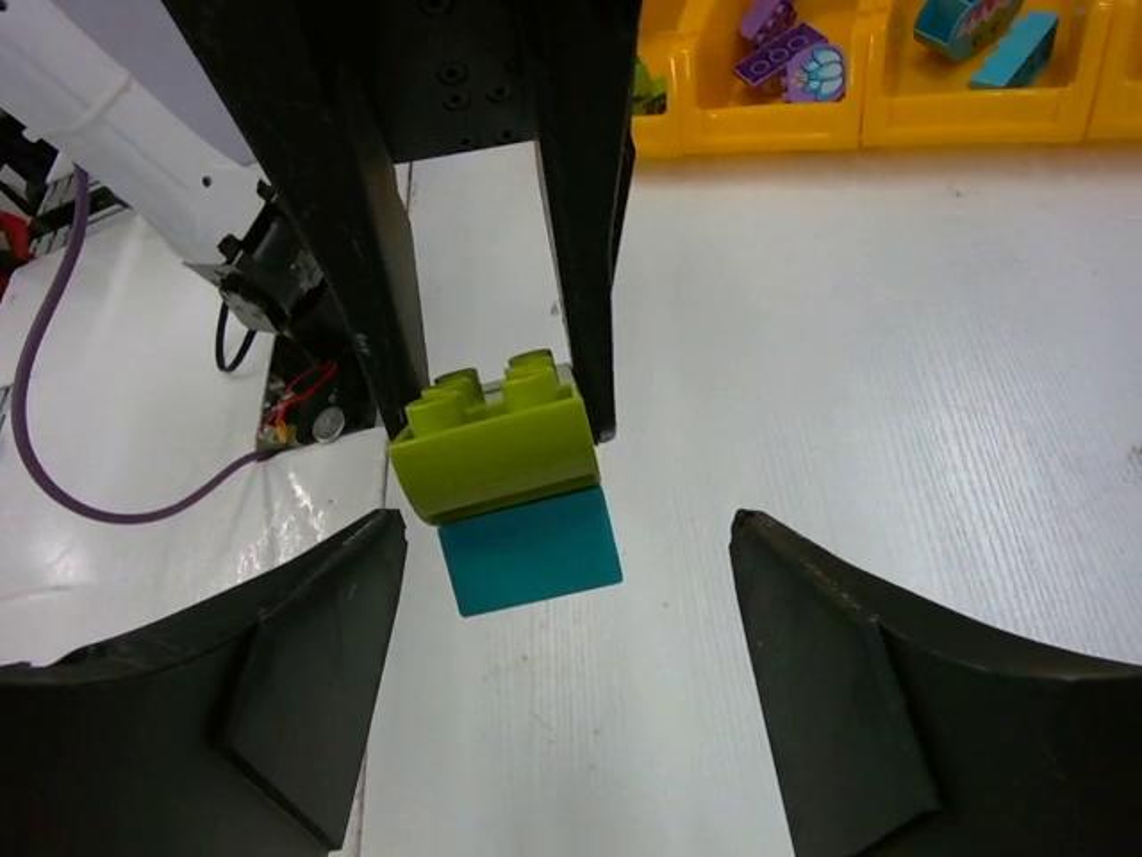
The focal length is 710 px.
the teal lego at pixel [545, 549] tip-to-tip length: 1.2 inches
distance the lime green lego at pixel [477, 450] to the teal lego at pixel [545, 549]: 0.9 inches
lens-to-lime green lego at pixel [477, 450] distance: 4.4 inches
